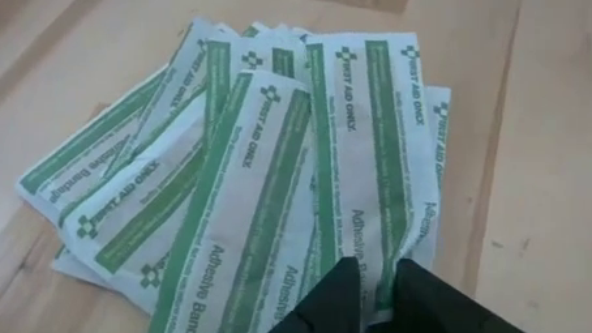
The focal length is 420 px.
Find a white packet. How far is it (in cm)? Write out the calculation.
Pixel: (241, 225)
Edge pixels: (189, 211), (307, 246)
Apparent size = sqrt((307 - 189)^2 + (246 - 211)^2) = 123 px
True size ≈ 3.2 cm
Distance = focal length * true size / apparent size = 420 * 3.2 / 123 = 10.9 cm
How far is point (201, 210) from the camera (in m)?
0.109
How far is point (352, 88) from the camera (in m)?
0.124
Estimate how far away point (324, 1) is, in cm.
16.0
